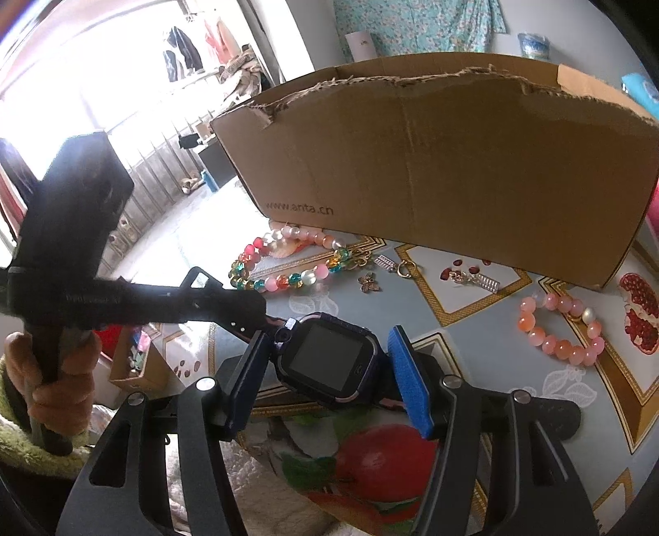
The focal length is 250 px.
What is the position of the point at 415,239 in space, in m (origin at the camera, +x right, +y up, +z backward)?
(0.058, 0.022, -0.157)

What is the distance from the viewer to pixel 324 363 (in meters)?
0.11

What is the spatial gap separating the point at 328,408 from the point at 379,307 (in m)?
0.06

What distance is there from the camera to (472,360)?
0.10 metres

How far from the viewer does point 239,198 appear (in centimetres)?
30.6

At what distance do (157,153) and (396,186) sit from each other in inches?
100.65

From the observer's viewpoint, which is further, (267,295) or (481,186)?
(267,295)

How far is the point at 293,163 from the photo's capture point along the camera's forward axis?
0.16m

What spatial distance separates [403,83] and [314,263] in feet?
0.43

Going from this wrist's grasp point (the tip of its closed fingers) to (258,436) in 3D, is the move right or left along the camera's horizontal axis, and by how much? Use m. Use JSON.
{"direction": "left", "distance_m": 0.038}

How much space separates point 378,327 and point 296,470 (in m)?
0.09

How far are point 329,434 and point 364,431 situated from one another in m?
0.02

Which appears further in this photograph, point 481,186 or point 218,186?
point 218,186

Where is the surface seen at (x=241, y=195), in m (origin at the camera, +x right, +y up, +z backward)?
(-0.113, 0.102, -0.311)

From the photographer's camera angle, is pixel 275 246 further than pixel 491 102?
Yes

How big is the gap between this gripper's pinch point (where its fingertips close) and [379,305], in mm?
36

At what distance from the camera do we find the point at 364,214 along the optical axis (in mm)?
166

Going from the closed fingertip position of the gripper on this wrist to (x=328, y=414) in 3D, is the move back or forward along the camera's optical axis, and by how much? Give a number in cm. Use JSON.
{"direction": "back", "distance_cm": 2.0}

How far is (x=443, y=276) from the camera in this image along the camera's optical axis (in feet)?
0.46

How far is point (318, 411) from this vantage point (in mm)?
111

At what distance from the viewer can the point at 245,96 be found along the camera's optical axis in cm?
147.1

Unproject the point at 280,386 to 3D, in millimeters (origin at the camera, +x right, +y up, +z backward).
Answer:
(-25, -62, -126)

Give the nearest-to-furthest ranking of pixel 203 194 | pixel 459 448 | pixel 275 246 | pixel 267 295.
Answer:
pixel 459 448 → pixel 267 295 → pixel 275 246 → pixel 203 194

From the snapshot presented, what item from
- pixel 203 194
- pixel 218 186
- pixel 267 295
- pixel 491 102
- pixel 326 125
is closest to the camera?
pixel 491 102

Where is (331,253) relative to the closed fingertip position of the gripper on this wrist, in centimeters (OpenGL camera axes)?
(0.2, 5.0, -5.4)

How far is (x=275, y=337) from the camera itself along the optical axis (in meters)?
0.12

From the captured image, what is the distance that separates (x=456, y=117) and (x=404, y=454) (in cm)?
14.5
